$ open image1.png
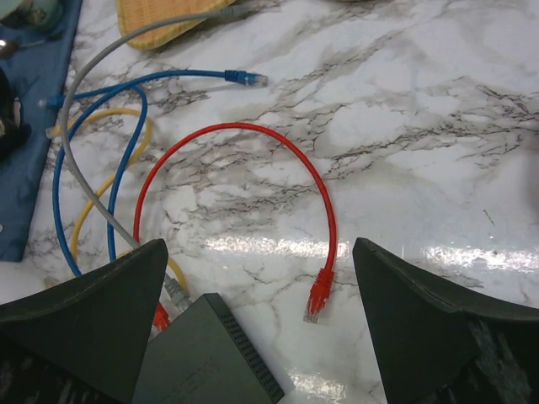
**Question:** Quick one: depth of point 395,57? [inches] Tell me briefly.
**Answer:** 11.5 in.

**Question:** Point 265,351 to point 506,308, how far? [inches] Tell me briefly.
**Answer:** Roughly 9.1 in in a straight line.

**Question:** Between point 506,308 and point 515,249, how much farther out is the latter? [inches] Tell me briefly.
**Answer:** The gap is 6.1 in.

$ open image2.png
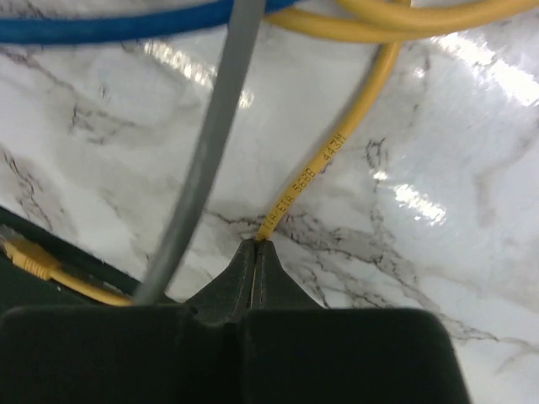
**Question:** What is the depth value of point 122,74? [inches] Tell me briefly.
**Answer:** Depth: 4.9 in.

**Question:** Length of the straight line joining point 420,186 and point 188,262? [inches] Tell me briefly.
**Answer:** It comes to 4.4 in.

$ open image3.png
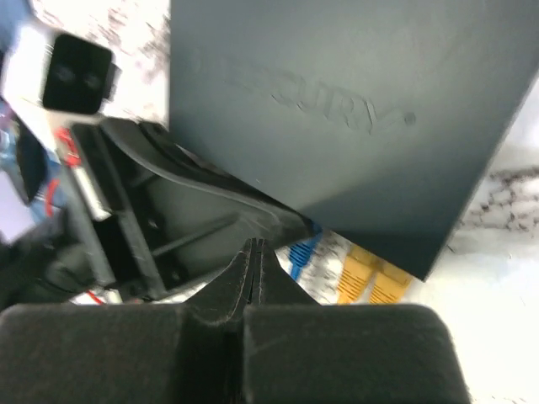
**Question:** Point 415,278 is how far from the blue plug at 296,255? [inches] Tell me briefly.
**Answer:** It comes to 2.4 in.

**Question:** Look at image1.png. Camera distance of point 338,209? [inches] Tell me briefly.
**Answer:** The camera is 11.0 in from point 338,209.

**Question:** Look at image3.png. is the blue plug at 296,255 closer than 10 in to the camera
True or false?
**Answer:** true

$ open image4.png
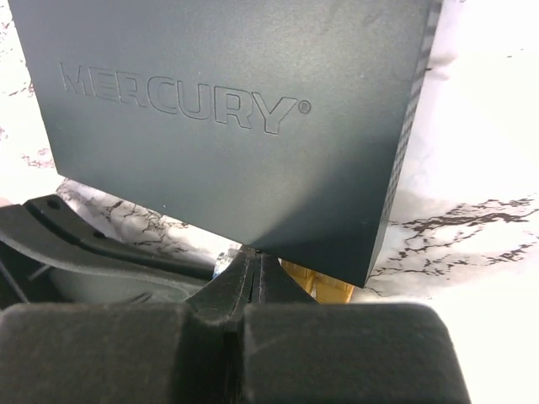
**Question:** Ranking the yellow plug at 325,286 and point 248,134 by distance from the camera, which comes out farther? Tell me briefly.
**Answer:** It would be the yellow plug at 325,286.

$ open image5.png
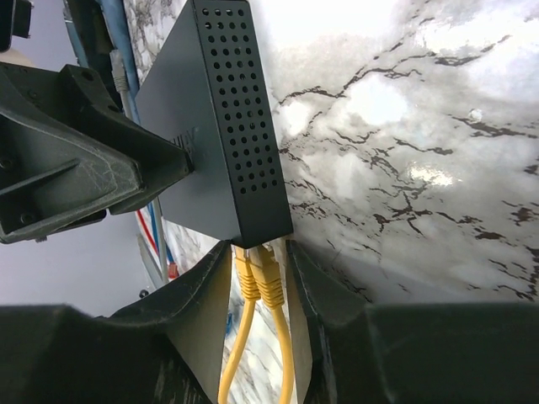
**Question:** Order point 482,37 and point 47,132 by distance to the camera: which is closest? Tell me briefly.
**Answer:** Point 482,37 is nearer the lens.

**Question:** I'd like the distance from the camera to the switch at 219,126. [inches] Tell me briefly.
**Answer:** Roughly 5.1 in from the viewpoint.

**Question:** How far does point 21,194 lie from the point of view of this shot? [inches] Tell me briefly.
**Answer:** It's roughly 6.4 in from the lens.

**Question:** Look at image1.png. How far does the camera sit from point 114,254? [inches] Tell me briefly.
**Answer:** Point 114,254 sits about 13.1 in away.

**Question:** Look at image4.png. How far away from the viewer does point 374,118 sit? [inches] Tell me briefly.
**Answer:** 3.2 in, roughly.

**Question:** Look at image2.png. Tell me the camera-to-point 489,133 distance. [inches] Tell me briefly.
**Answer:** 4.5 in from the camera.

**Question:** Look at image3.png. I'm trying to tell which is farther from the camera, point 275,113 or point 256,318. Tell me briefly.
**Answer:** Point 275,113 is the farther one.

